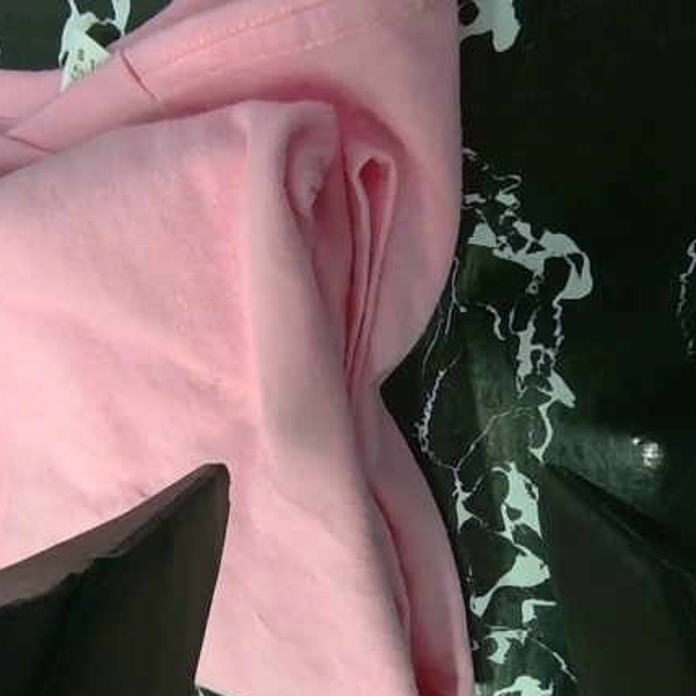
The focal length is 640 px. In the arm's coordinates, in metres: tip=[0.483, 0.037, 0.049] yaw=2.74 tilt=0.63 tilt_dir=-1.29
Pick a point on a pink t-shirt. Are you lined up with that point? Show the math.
Pink t-shirt: pixel (148, 272)
Going straight down, the gripper lands at: (437, 419)
Gap right in the picture ≈ -0.067 m
Gap up in the picture ≈ 0.043 m
Picture right, in the arm's axes = (cos(yaw), sin(yaw)) = (cos(2.74), sin(2.74)) = (-0.920, 0.391)
Picture up, in the arm's axes = (-sin(yaw), cos(yaw)) = (-0.391, -0.920)
Move = gap right × picture right + gap up × picture up = -0.067 × (-0.920, 0.391) + 0.043 × (-0.391, -0.920) = (0.045, -0.066) m
Goal = tip + move = (0.483, 0.037) + (0.045, -0.066) = (0.528, -0.029) m
Distance to move = √(0.045² + (-0.066)²) = 0.080 m
Lined up (within 0.02 m)? 0.080 ≥ 0.02, so no
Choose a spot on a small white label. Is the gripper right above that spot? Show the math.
Small white label: pixel (87, 56)
Going straight down, the gripper lands at: (437, 419)
Gap right in the picture ≈ -0.106 m
Gap up in the picture ≈ 0.097 m
Picture right, in the arm's axes = (cos(yaw), sin(yaw)) = (cos(2.74), sin(2.74)) = (-0.920, 0.391)
Picture up, in the arm's axes = (-sin(yaw), cos(yaw)) = (-0.391, -0.920)
Move = gap right × picture right + gap up × picture up = -0.106 × (-0.920, 0.391) + 0.097 × (-0.391, -0.920) = (0.060, -0.131) m
Goal = tip + move = (0.483, 0.037) + (0.060, -0.131) = (0.543, -0.094) m
Distance to move = √(0.060² + (-0.131)²) = 0.144 m
Lined up (within 0.02 m)? 0.144 ≥ 0.02, so no
